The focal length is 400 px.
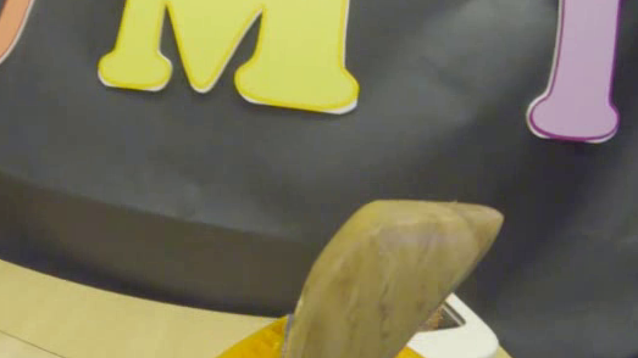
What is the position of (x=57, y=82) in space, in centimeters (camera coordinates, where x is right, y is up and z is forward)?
(-37.7, 15.8, 47.6)

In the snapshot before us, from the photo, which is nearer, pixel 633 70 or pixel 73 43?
pixel 633 70

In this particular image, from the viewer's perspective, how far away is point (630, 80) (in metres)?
0.406

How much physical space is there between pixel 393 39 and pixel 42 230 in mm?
601

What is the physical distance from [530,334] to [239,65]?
62.7cm

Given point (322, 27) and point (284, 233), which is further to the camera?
point (284, 233)

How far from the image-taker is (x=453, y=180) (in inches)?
18.35

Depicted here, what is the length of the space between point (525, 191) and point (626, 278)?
0.892ft

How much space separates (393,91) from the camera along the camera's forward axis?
1.469 ft

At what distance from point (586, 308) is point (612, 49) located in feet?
1.446

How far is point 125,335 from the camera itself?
1.487 ft

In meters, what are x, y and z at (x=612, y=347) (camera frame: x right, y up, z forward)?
(0.487, -0.320, 0.471)

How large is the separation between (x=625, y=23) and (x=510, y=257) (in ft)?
1.333

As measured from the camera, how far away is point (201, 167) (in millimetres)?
484

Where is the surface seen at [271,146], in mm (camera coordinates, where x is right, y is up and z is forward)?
(-56, 44, 473)

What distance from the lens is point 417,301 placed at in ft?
0.234

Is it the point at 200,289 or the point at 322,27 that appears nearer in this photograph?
the point at 322,27

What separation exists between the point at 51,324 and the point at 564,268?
2.437 ft

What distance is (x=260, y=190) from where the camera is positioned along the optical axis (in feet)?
1.587

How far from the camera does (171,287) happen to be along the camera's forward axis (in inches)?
21.33

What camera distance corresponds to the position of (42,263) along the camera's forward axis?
1.782ft
